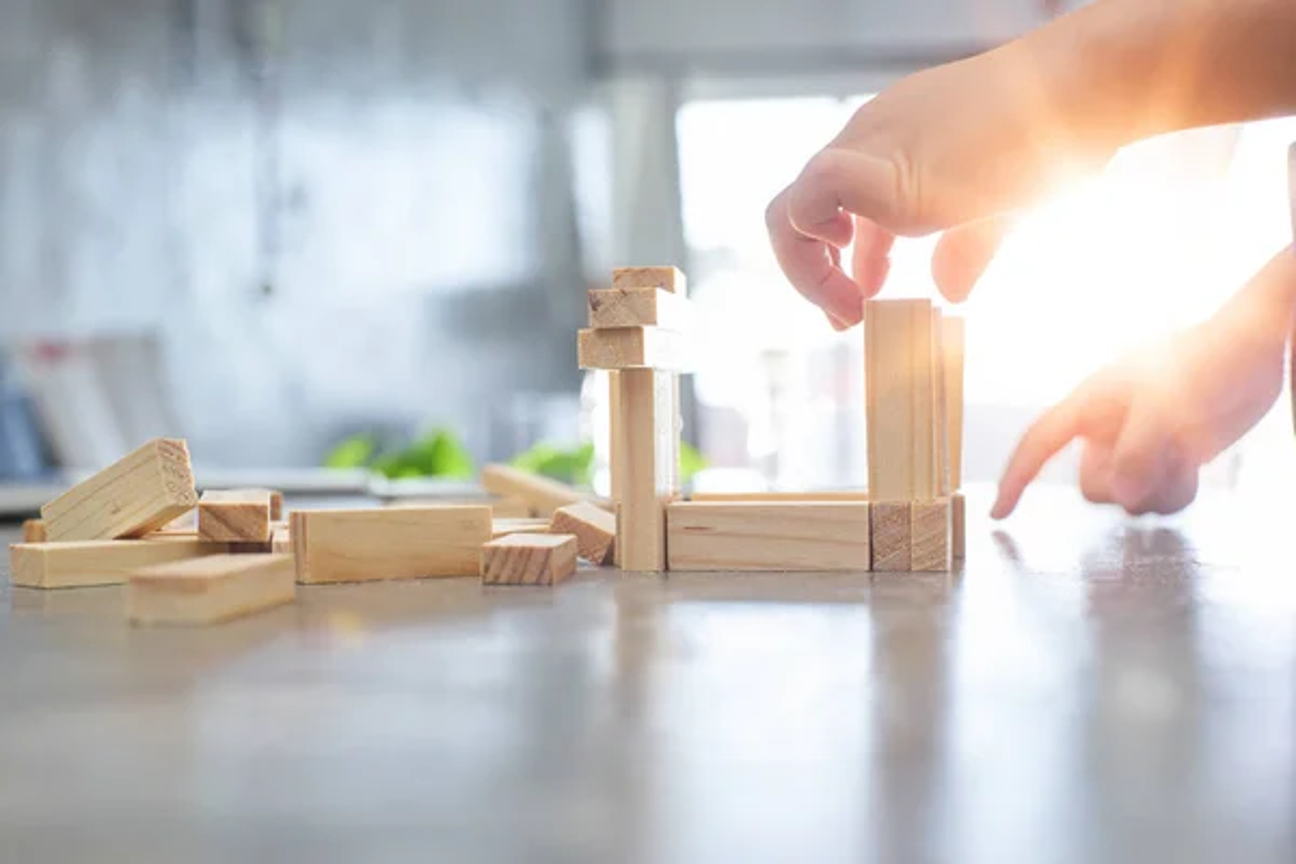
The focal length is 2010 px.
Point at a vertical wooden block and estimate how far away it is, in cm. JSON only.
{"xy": [899, 400], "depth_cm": 74.4}
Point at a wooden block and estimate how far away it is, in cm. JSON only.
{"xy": [96, 560], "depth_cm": 72.1}
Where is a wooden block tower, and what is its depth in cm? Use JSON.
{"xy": [640, 400], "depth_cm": 75.1}
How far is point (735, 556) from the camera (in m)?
0.736
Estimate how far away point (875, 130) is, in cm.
78.5
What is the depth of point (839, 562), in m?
0.731
